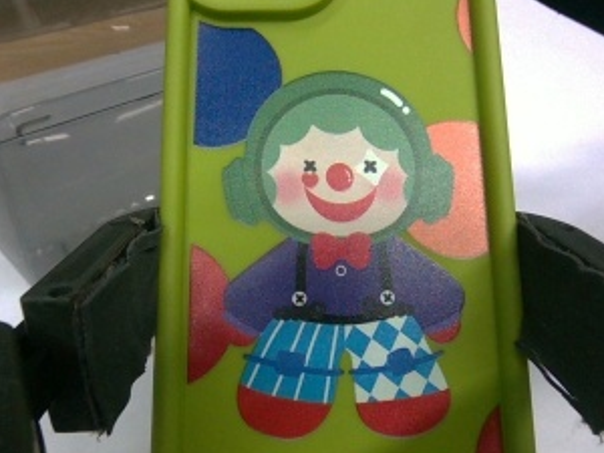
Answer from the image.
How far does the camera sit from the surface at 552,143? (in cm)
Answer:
31.1
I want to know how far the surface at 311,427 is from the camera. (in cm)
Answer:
8.1
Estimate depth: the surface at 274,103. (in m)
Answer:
0.090
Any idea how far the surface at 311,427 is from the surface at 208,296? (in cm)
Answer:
3.1
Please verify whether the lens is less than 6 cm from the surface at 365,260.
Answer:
nope
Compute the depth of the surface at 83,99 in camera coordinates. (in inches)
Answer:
12.0
